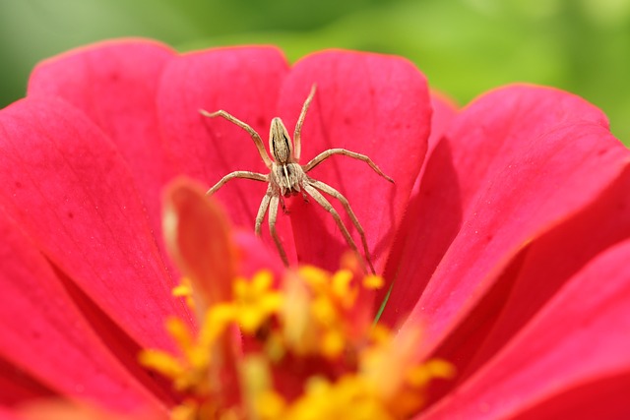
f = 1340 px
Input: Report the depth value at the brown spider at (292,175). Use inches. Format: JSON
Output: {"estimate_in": 5.9}
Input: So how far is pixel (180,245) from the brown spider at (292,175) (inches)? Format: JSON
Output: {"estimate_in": 1.2}
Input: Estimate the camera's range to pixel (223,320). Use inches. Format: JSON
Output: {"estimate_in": 4.7}
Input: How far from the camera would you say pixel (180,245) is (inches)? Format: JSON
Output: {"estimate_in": 4.7}
